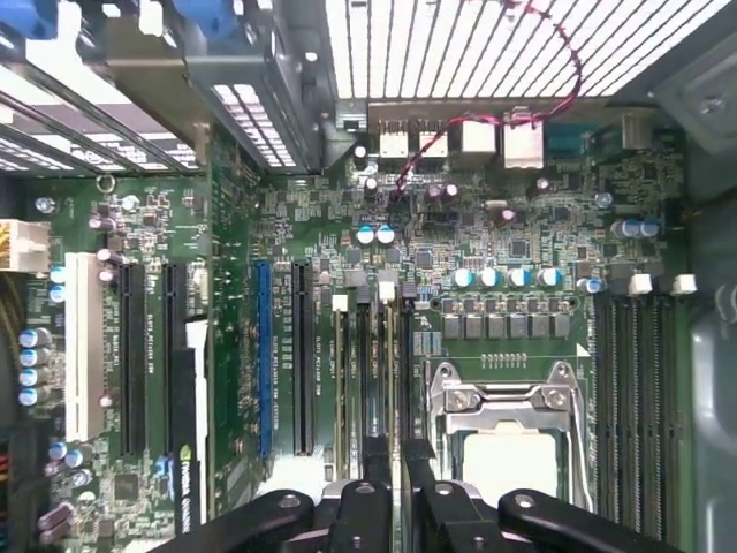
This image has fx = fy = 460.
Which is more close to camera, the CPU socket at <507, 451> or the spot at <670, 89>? The spot at <670, 89>.
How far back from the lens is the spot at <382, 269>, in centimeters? Approx. 22.0 cm.
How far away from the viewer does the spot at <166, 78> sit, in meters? Approx. 0.119 m.
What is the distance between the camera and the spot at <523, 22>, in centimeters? Approx. 13.1 cm.
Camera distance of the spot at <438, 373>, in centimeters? Approx. 21.7 cm.
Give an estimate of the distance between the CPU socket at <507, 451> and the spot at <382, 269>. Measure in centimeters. Approx. 10.3 cm.
